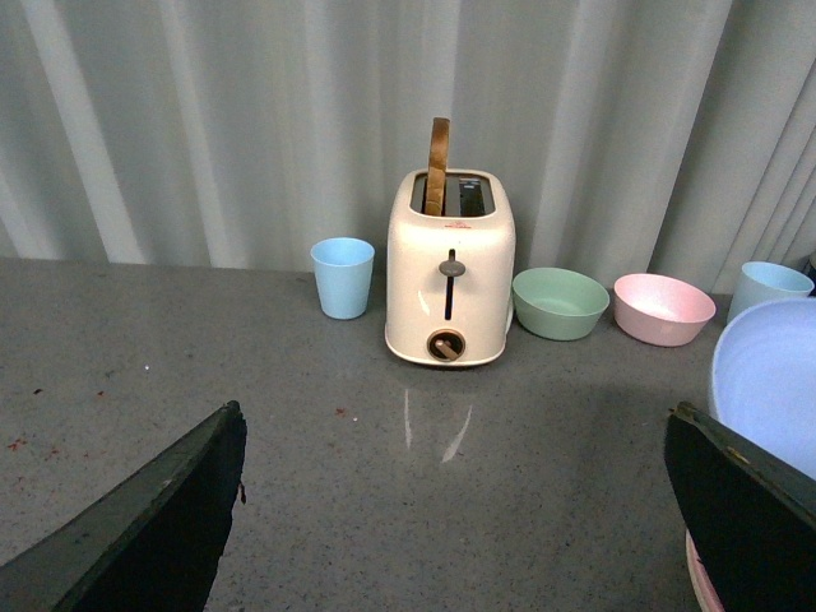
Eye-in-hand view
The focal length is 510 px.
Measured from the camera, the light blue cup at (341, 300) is 626 mm away.
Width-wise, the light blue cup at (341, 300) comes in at 65 mm.
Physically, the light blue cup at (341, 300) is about 108 mm in length.
